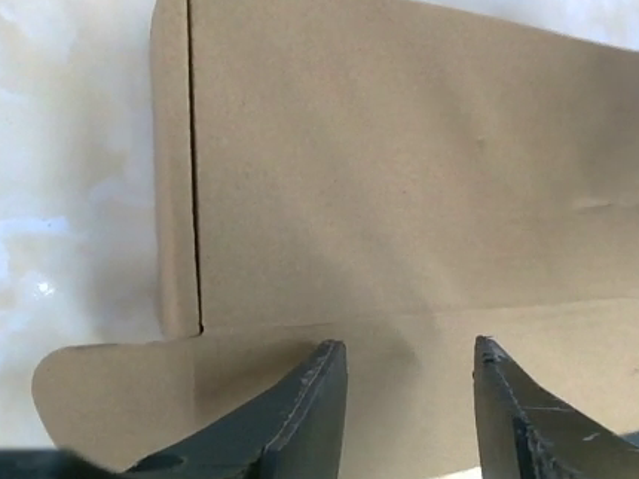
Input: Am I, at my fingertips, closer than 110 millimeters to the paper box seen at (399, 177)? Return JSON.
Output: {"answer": true}
